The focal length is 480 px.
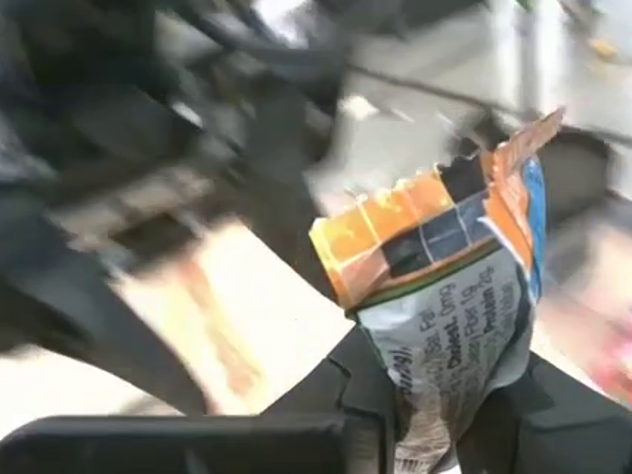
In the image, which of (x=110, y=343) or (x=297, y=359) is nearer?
(x=110, y=343)

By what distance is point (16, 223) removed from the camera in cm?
13.9

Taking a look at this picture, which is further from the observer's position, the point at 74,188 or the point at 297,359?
the point at 297,359

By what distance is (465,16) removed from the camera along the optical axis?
4260 mm

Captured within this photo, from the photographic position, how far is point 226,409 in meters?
0.400

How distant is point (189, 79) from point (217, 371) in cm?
31.9

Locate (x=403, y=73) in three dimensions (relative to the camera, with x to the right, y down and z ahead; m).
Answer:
(0.700, -1.296, 3.735)

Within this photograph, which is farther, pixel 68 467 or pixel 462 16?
pixel 462 16

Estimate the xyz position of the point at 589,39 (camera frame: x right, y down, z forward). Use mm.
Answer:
(1885, -1366, 3094)

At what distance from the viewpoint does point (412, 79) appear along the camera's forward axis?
352.2 cm

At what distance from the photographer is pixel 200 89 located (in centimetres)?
18.2

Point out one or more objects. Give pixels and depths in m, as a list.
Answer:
- multicoloured granola bar (454, 313): 0.061 m

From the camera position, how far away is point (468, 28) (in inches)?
158.10

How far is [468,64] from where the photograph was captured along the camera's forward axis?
341.9 cm

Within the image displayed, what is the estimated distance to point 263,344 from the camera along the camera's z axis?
447mm

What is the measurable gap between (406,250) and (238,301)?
0.470m

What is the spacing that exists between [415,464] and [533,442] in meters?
0.037

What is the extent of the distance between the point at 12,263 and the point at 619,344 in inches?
11.41
